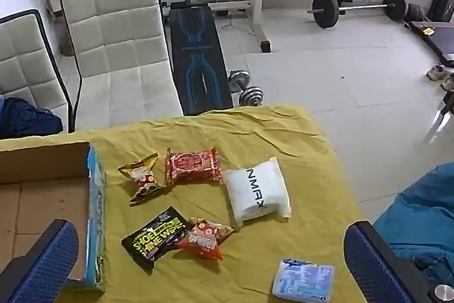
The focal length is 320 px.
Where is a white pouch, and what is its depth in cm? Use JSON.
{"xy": [256, 193], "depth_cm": 56.0}
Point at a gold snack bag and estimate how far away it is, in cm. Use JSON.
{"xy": [142, 176], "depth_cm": 59.2}
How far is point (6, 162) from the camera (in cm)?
55.9
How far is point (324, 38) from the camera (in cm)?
221.5
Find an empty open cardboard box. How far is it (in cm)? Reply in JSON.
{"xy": [14, 220], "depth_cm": 56.0}
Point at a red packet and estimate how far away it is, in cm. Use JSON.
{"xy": [192, 166], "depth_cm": 63.3}
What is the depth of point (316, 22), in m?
2.349
